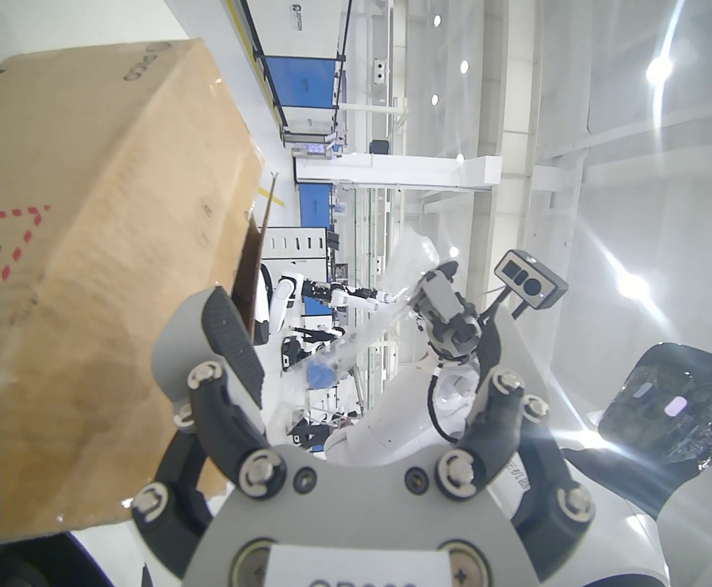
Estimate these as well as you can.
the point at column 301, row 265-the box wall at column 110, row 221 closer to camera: the box wall at column 110, row 221
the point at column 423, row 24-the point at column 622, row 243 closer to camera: the point at column 622, row 243
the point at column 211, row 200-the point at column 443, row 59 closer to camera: the point at column 211, row 200
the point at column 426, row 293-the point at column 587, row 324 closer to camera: the point at column 426, row 293
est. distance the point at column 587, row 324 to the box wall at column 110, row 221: 566 cm
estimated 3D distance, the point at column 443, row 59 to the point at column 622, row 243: 496 cm
